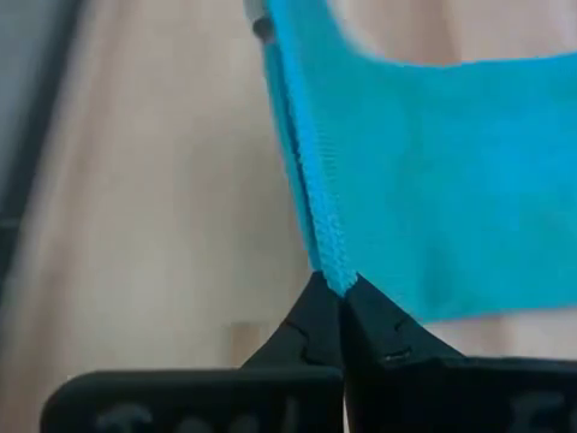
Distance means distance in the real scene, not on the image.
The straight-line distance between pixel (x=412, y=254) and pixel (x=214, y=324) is 100 mm.
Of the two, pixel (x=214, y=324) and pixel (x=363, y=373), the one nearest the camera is pixel (x=363, y=373).
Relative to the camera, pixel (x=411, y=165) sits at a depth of 210 mm.
